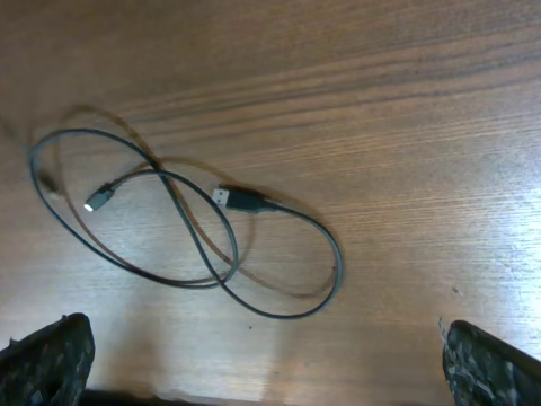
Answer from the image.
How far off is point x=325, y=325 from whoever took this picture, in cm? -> 32.3 cm
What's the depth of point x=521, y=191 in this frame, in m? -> 0.224 m
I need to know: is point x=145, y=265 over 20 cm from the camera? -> yes
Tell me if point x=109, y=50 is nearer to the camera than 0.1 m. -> no
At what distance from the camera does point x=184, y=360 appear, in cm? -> 40.7 cm
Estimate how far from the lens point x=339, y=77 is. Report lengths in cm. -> 22.3 cm
